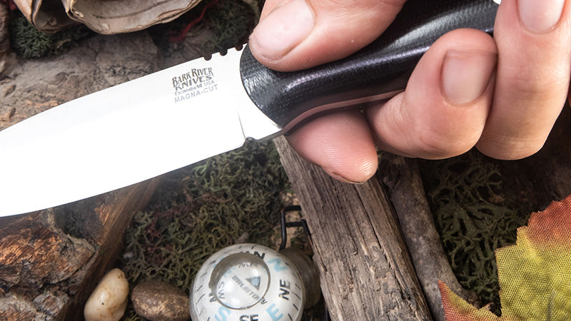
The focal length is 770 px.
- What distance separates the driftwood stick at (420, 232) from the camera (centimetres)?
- Maybe 21.5 cm.
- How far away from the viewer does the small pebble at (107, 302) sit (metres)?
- About 0.215 m.
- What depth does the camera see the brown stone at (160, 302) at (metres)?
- Around 0.216 m.
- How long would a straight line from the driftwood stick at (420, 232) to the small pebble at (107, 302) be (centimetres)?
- Close to 9.0 cm.
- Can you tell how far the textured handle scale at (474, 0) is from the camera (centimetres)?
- About 17.9 cm from the camera.
